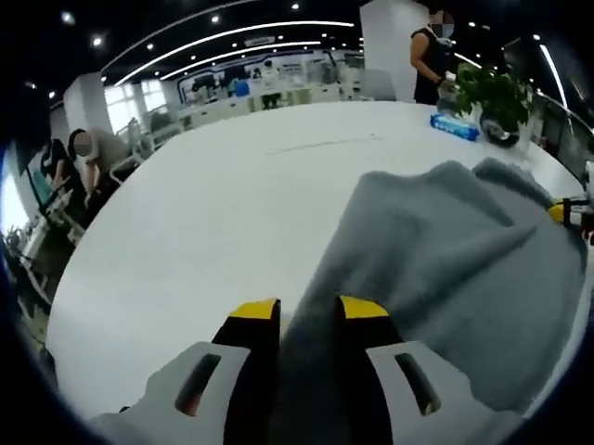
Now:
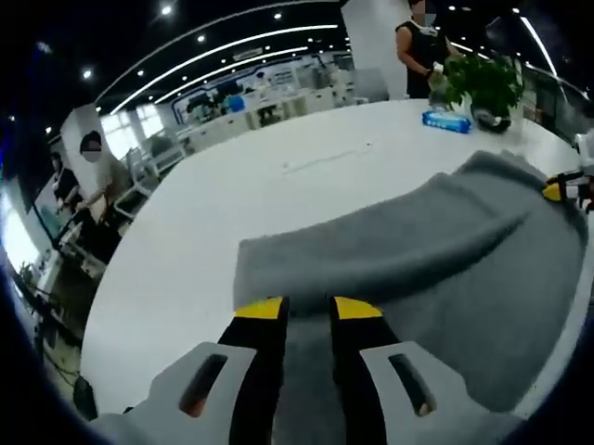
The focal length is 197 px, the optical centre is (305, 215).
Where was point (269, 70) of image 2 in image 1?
[278, 60]
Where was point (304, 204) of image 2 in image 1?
[299, 185]
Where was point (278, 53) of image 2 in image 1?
[290, 44]
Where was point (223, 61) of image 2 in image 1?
[234, 45]
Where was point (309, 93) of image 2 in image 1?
[316, 86]
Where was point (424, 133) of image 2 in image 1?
[431, 133]
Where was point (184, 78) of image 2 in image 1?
[192, 57]
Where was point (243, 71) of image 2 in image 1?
[253, 58]
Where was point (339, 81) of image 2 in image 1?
[347, 78]
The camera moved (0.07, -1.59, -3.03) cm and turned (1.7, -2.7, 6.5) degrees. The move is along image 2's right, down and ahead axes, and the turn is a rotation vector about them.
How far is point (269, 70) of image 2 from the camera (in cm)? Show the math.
In image 1: (278, 60)
Lens distortion: too large to triangulate
Depth ≈ 458.7 cm
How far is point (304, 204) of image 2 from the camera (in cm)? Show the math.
In image 1: (299, 185)
Lens distortion: small
Without the rotation = (299, 185) rotated by (-1.7, 2.7, -6.5) degrees = (305, 191)
Disparity in y = 191 − 204 = -13 px
Pixels from centre = 191 − 215 = -24 px
Depth = (focal length × move down − pixels from centre × move ahead) / disparity = (197 × (-1.59) − (-24) × (-3.03)) / (-13) = (-313.23 − 72.72) / (-13) = -385.95 / (-13) = 29.7 cm
